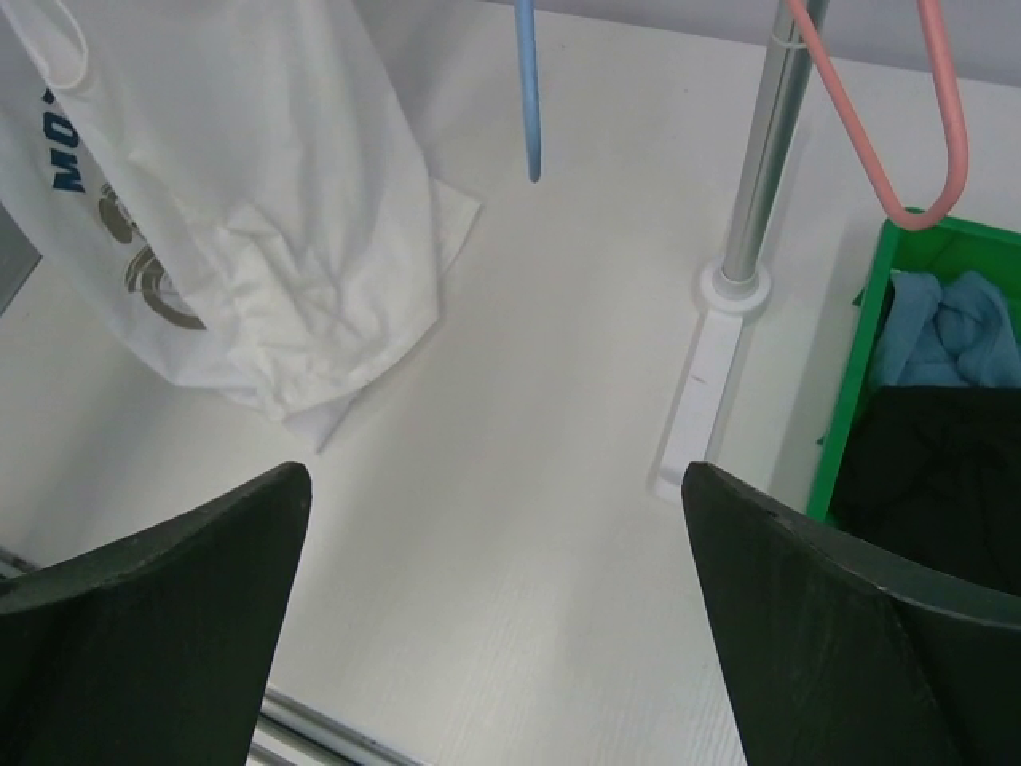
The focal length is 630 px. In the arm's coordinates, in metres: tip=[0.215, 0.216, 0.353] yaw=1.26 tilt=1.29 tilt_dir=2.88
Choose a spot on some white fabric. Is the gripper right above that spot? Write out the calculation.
White fabric: at (243, 123)
Spot straight below the gripper: (566, 601)
Error right in the picture ≈ -0.219 m
Error up in the picture ≈ 0.319 m
Picture right, in the arm's axes = (cos(yaw), sin(yaw)) = (cos(1.26), sin(1.26)) = (0.306, 0.952)
Picture up, in the arm's axes = (-sin(yaw), cos(yaw)) = (-0.952, 0.306)
Move = error right * picture right + error up * picture up = -0.219 * (0.306, 0.952) + 0.319 * (-0.952, 0.306) = (-0.371, -0.111) m
Goal = tip + move = (0.215, 0.216) + (-0.371, -0.111) = (-0.156, 0.105) m
Length of the move = sqrt((-0.371)^2 + (-0.111)^2) = 0.387 m
Lined up (within 0.02 m)? 0.387 >= 0.02, so no
